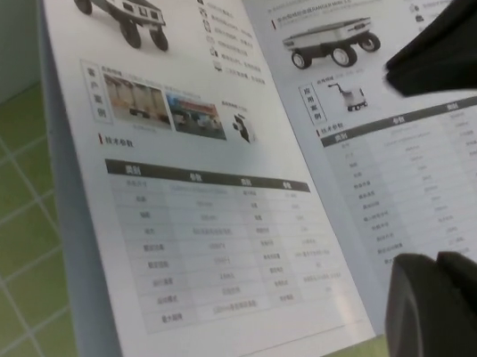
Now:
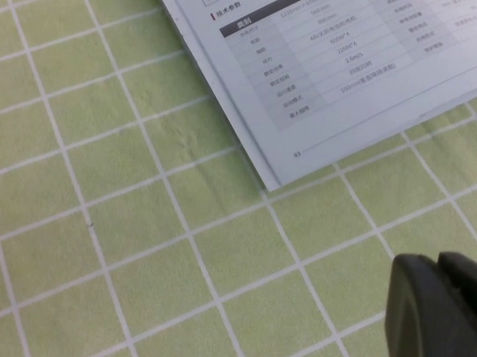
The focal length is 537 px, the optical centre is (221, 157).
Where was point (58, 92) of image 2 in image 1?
out of view
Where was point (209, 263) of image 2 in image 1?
out of view
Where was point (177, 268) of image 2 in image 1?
out of view
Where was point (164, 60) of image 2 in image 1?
out of view
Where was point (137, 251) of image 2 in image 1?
out of view
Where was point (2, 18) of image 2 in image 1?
out of view
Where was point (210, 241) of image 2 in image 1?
out of view
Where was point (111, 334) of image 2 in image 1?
out of view
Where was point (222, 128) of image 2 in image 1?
out of view
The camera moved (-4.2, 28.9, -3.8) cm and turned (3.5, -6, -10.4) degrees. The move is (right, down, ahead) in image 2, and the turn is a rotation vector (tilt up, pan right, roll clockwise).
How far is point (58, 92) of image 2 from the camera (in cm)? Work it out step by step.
Same point in image 1: out of view, so can't triangulate
Depth ≈ 35.2 cm
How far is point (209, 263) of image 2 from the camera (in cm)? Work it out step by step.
Same point in image 1: out of view, so can't triangulate
Depth ≈ 29.6 cm
